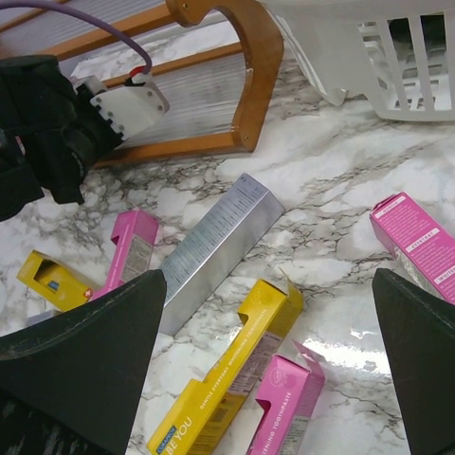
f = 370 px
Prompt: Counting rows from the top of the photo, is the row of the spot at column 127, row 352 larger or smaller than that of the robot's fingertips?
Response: larger

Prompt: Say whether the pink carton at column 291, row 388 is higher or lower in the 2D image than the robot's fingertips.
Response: lower

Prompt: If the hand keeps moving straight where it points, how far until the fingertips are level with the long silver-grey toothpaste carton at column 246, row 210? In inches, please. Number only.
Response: 6.1

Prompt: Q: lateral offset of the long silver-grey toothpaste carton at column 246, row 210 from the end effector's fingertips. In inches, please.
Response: left 1.0

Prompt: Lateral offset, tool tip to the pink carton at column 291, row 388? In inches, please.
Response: right 0.5

